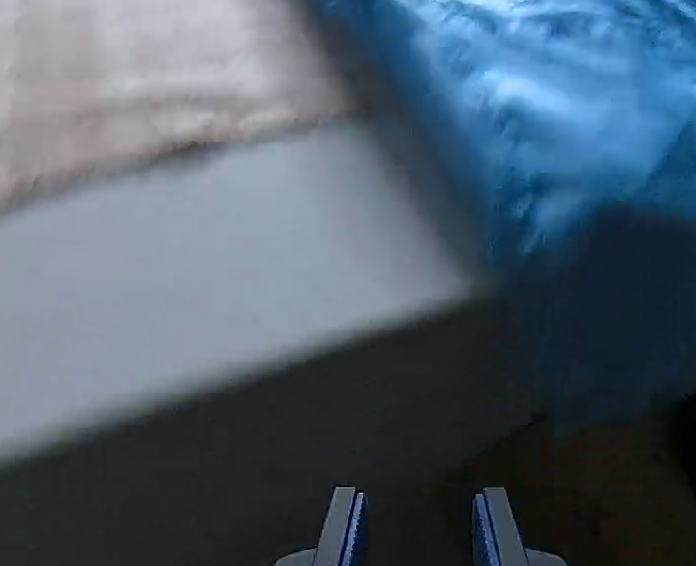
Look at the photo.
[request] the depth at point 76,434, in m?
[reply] 0.141 meters or so.
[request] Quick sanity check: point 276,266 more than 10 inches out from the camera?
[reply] No
